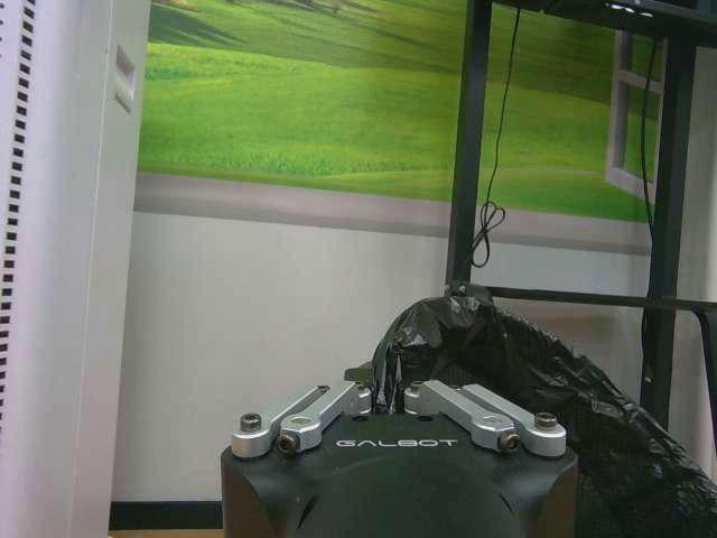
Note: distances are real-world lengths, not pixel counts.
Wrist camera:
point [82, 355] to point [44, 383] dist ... 9.2 cm
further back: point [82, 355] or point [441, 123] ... point [441, 123]
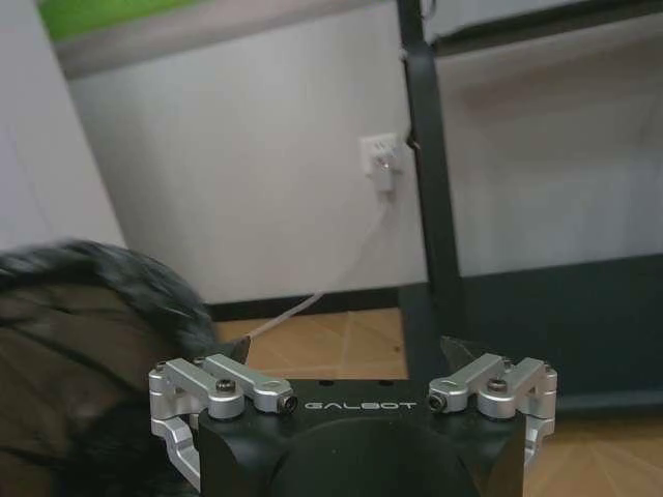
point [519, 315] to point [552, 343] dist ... 9.6 cm
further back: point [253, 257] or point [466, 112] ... point [253, 257]
